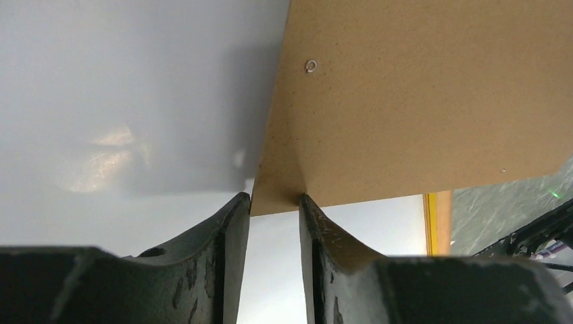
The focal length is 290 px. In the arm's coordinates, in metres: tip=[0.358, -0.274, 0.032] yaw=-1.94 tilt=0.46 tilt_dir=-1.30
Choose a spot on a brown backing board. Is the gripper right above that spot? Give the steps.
Brown backing board: pixel (428, 111)
Spot straight below the gripper: (268, 187)
Error right in the picture ≈ 0.098 m
Error up in the picture ≈ 0.028 m
Picture right, in the arm's axes = (cos(yaw), sin(yaw)) = (cos(-1.94), sin(-1.94)) = (-0.361, -0.933)
Picture up, in the arm's axes = (-sin(yaw), cos(yaw)) = (0.933, -0.361)
Move = error right · picture right + error up · picture up = 0.098 · (-0.361, -0.933) + 0.028 · (0.933, -0.361) = (-0.009, -0.102) m
Target = tip + move = (0.358, -0.274) + (-0.009, -0.102) = (0.349, -0.376) m
Length of the move = √((-0.009)² + (-0.102)²) = 0.102 m
Lined up (within 0.02 m)? 0.102 ≥ 0.02, so no
